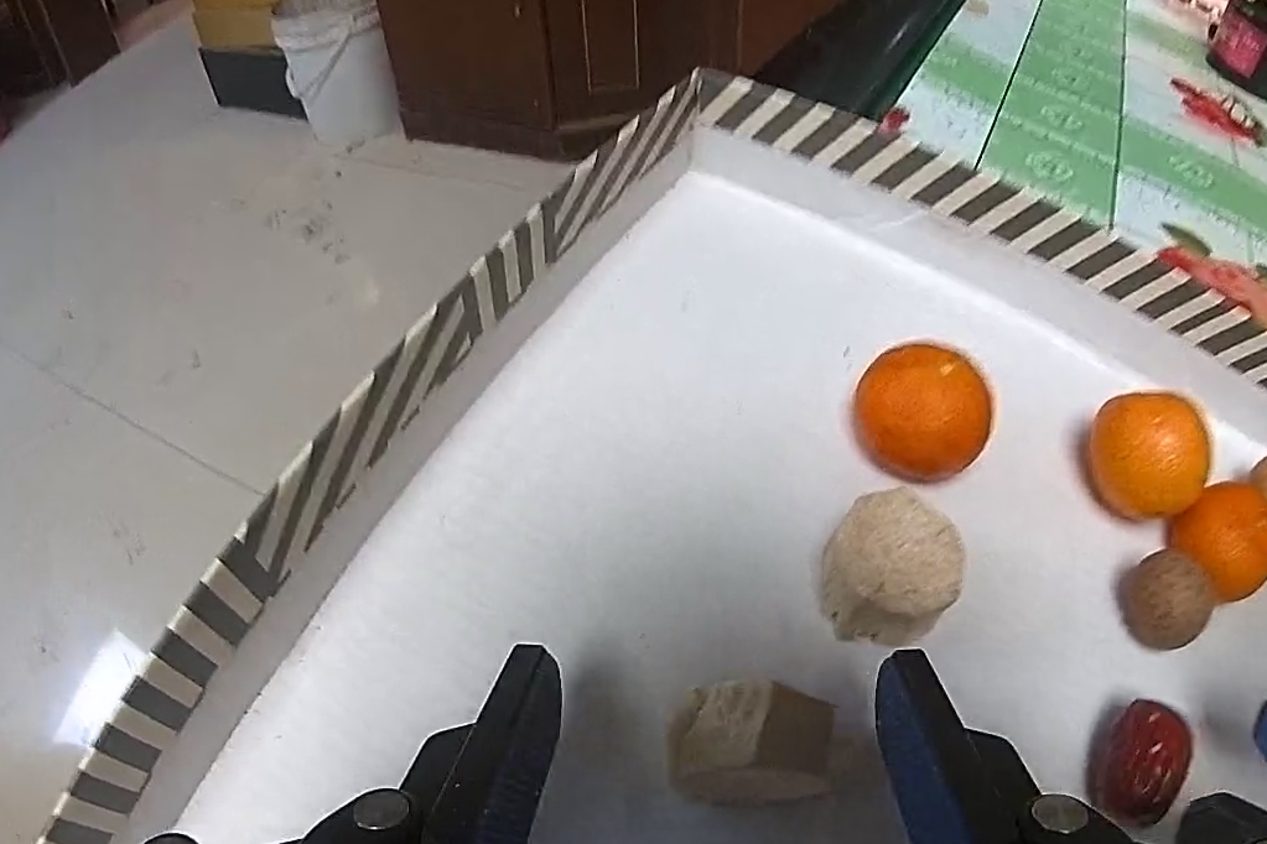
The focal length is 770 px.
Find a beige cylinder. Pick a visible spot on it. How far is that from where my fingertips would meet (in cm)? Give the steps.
Where the fingertips would meet: at (714, 686), depth ~ 13.1 cm
Beige cylinder: at (893, 564), depth ~ 14.5 cm
Forward = object depth - fingertip depth = 14.5 - 13.1 = 1.4 cm
Right of the fingertips ~ 3.5 cm
Down from the fingertips ~ -2.0 cm
Total distance = sqrt(forward**2 + right**2 + down**2) = sqrt(1.4**2 + 3.5**2 + (-2.0)**2) = 4.3 cm
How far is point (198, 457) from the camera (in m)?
1.083
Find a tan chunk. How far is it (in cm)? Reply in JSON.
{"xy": [753, 759], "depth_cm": 11.5}
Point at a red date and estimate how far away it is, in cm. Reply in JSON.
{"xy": [1141, 759], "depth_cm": 13.0}
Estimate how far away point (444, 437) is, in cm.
16.7
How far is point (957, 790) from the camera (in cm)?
8.1
